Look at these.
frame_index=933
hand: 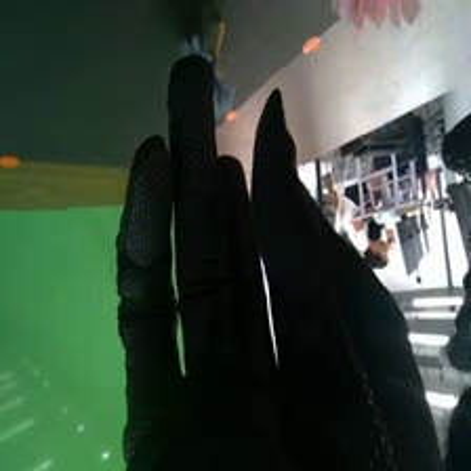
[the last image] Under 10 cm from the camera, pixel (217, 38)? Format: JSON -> {"answer": false}
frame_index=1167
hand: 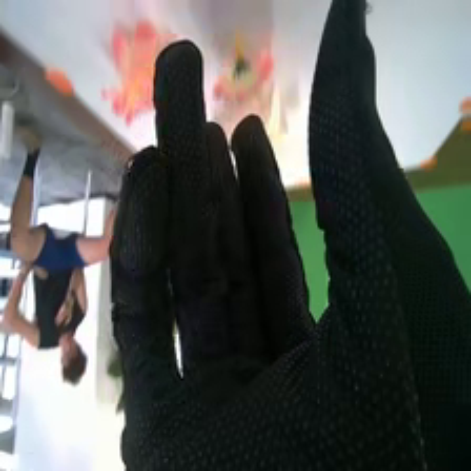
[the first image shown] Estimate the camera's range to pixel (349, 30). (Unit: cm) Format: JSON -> {"answer_cm": 16.7}
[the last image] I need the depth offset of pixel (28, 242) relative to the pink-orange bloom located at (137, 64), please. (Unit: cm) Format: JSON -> {"answer_cm": 166.7}
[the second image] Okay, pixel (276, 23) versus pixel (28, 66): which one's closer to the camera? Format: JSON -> {"answer": "pixel (276, 23)"}
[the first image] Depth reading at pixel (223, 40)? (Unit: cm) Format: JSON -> {"answer_cm": 15.1}
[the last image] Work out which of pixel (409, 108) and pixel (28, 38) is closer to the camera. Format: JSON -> {"answer": "pixel (28, 38)"}
